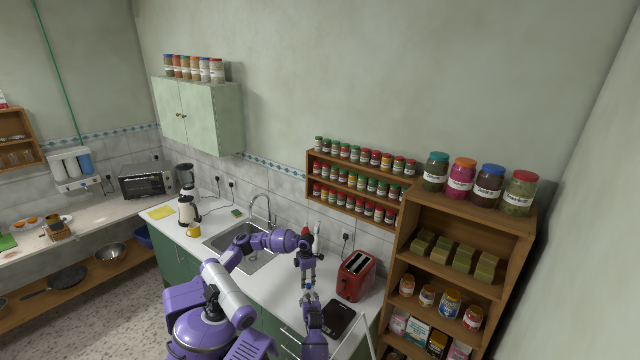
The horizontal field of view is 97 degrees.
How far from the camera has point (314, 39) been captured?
1578mm

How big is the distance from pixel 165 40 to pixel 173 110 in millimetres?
707

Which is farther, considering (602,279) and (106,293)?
(106,293)

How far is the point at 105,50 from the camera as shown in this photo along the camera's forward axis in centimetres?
251.4

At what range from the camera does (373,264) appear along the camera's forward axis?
5.590 ft

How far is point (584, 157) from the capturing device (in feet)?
2.908

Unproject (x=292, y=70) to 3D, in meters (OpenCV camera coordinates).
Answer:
(-0.169, -0.672, 1.739)

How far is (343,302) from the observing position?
1668 mm

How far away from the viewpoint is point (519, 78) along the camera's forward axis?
3.611 ft

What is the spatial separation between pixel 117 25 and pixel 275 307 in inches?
109.23

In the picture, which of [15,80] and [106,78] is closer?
[15,80]

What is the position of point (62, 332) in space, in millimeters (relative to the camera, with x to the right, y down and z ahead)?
(-2184, 1293, 2404)

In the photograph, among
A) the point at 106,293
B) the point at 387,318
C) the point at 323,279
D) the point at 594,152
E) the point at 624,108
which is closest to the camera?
the point at 624,108

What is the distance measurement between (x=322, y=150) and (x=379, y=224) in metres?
0.563

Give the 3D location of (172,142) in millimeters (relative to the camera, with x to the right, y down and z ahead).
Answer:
(-1548, -394, 2975)

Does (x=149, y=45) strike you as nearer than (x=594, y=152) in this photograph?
No

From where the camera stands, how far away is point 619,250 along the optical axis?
0.457 meters

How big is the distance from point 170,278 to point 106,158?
1.319 m

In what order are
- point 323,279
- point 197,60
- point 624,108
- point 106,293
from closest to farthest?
1. point 624,108
2. point 323,279
3. point 197,60
4. point 106,293

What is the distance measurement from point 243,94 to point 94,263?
88.64 inches

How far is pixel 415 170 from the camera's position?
1.479 meters

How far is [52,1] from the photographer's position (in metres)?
2.171

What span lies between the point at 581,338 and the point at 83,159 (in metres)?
3.287
